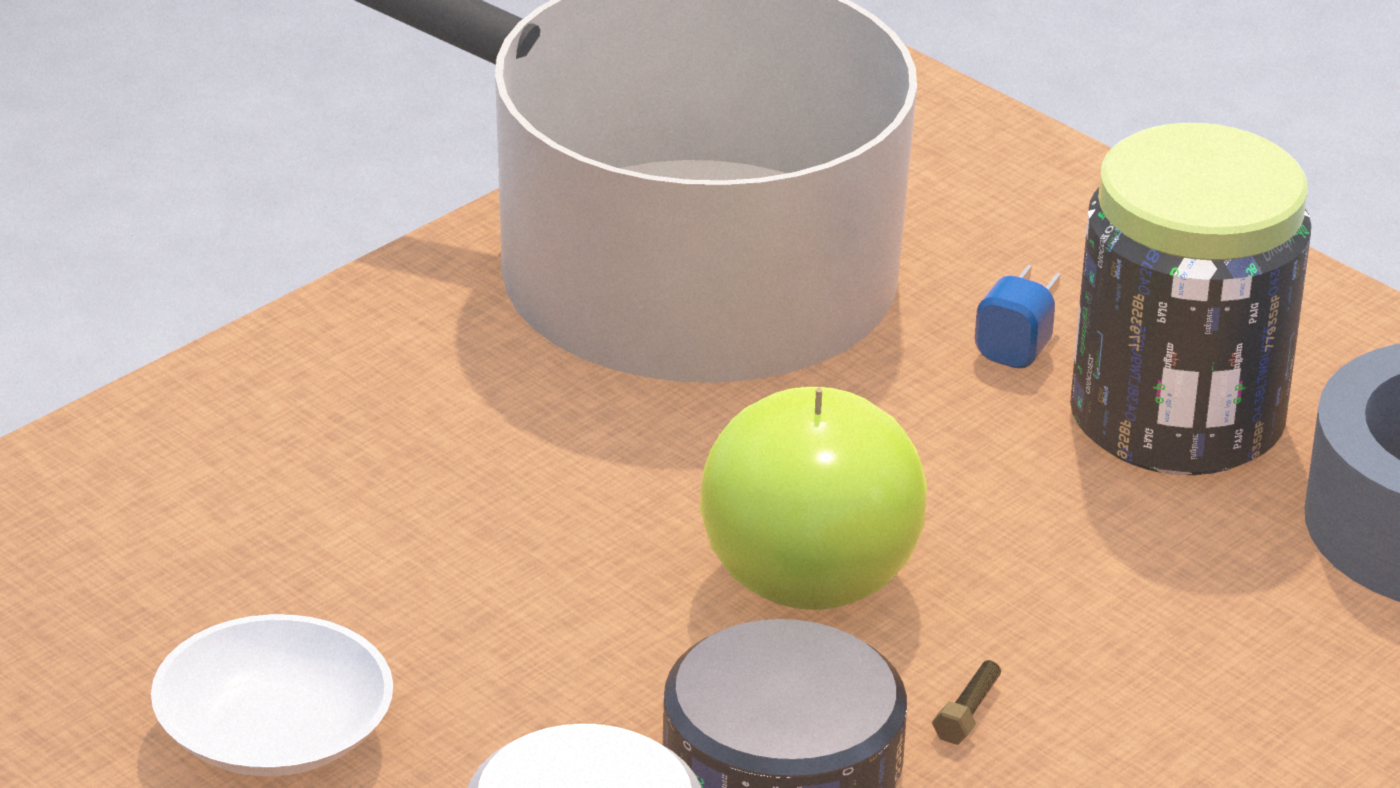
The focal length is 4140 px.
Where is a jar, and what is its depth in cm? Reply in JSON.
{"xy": [1191, 298], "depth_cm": 155.6}
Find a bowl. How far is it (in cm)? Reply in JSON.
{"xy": [272, 694], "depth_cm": 147.9}
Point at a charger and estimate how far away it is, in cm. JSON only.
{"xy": [1016, 319], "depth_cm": 165.1}
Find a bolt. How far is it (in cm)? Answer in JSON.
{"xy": [961, 711], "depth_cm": 146.8}
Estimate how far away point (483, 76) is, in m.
3.641
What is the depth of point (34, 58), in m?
3.647
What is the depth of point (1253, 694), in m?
1.500
